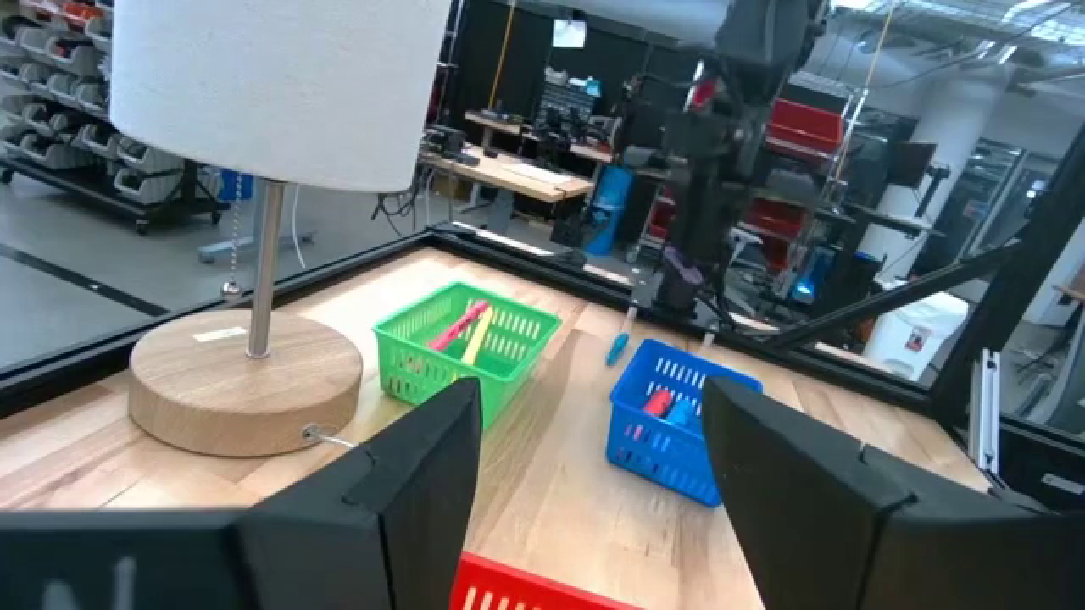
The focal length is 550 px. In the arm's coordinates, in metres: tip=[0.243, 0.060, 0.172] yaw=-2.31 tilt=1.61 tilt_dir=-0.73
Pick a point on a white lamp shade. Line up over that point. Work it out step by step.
White lamp shade: at (273, 87)
Going straight down, the gripper lands: below the image
Offset right in the image ≈ -0.156 m
Offset up in the image ≈ 0.183 m
Image right, in the arm's axes = (cos(yaw), sin(yaw)) = (cos(-2.31), sin(-2.31)) = (-0.674, -0.739)
Image up, in the arm's axes = (-sin(yaw), cos(yaw)) = (0.739, -0.674)
Move = offset right × image right + offset up × image up = -0.156 × (-0.674, -0.739) + 0.183 × (0.739, -0.674) = (0.240, -0.008) m
Goal = tip + move = (0.243, 0.060) + (0.240, -0.008) = (0.483, 0.052) m
Distance to move = √(0.240² + (-0.008)²) = 0.240 m
Lined up before moving (within 0.02 m)? 0.240 ≥ 0.02, so no
